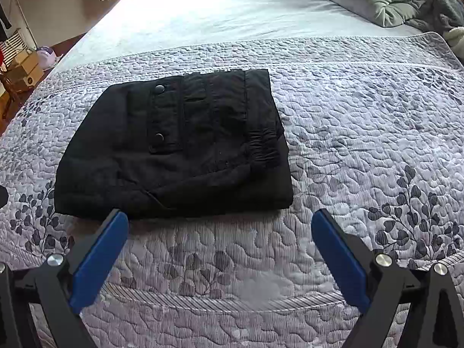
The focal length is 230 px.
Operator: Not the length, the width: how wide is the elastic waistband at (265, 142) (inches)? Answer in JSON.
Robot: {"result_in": 1.3}
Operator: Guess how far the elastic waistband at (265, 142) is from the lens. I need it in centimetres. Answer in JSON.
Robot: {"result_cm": 27.7}
